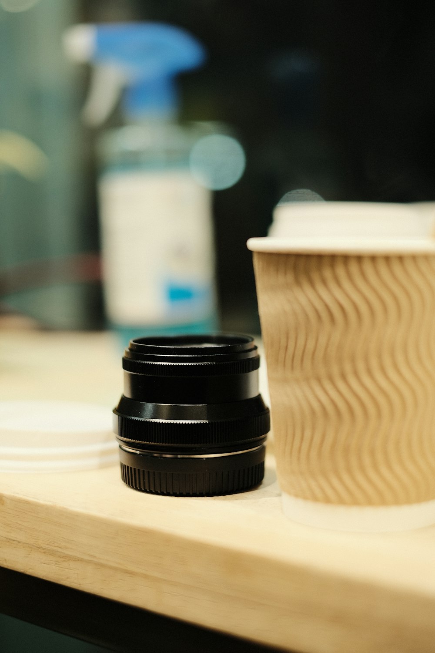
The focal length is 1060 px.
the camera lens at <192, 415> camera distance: 449 millimetres
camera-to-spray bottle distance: 654 millimetres
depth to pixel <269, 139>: 835 millimetres
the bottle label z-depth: 667 millimetres
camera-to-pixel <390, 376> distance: 411 millimetres
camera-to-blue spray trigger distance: 739 millimetres
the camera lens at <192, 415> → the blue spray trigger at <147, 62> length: 367 millimetres
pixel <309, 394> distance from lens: 418 millimetres
